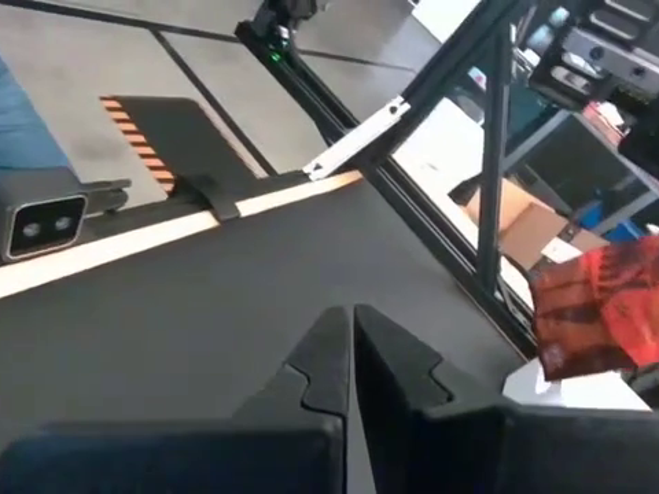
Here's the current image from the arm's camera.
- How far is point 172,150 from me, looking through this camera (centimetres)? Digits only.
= 167.1
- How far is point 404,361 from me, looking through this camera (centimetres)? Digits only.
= 7.5
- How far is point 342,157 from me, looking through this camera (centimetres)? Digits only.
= 52.4
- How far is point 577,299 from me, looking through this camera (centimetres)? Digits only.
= 18.9
